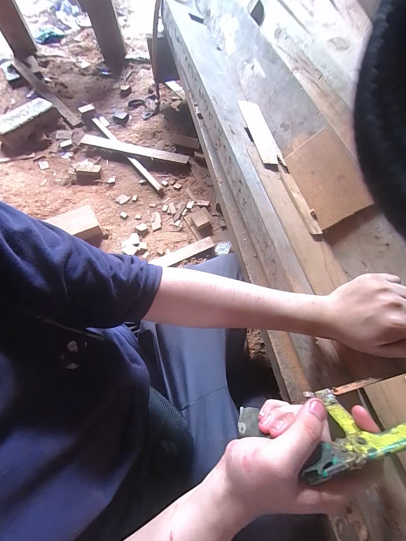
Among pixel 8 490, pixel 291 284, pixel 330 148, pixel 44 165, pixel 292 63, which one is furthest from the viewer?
pixel 44 165

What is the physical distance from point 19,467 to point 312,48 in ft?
3.520

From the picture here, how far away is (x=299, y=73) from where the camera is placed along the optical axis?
58.1 centimetres

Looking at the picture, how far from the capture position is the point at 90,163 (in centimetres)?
101.5

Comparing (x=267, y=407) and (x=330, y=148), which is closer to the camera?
(x=267, y=407)

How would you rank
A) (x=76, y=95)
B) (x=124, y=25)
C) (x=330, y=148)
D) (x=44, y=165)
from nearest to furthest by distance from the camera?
(x=330, y=148) < (x=44, y=165) < (x=76, y=95) < (x=124, y=25)

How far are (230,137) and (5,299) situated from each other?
51.4 cm

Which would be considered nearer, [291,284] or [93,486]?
[93,486]

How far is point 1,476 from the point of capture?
0.581ft

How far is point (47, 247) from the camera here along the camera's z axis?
0.769 feet

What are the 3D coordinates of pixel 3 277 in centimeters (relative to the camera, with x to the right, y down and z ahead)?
(-17.4, 0.6, 19.9)

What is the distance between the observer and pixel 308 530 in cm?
38.5

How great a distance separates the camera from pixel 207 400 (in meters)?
0.427

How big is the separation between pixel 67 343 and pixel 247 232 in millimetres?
381

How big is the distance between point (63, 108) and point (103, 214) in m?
0.718

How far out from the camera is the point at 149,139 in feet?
3.471

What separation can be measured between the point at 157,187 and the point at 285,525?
100.4 centimetres

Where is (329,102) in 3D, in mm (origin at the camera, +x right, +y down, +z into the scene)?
(292, -389, 525)

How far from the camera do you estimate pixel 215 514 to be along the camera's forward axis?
0.653 feet

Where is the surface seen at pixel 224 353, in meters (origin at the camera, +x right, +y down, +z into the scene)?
(0.045, 0.175, 0.478)

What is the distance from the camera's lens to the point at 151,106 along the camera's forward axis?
1145 millimetres

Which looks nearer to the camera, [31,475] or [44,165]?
[31,475]

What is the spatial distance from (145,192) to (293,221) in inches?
26.42
